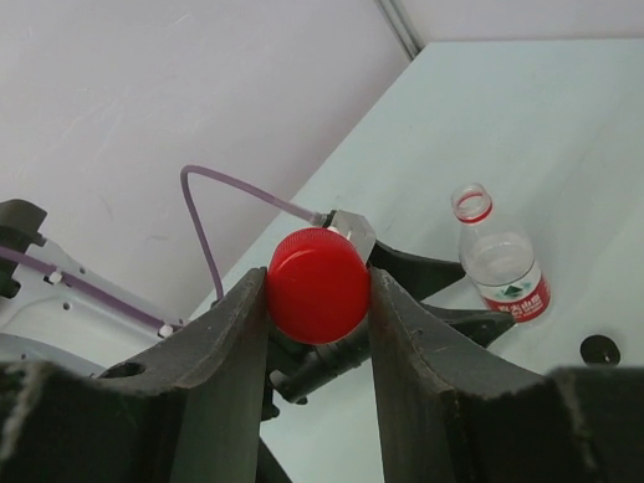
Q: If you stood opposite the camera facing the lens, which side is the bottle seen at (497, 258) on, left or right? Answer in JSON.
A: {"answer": "left"}
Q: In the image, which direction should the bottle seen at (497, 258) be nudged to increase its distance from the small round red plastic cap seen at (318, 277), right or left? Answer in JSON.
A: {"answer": "right"}
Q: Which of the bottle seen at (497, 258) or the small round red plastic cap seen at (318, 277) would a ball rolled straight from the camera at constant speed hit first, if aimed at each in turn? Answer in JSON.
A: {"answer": "the small round red plastic cap"}
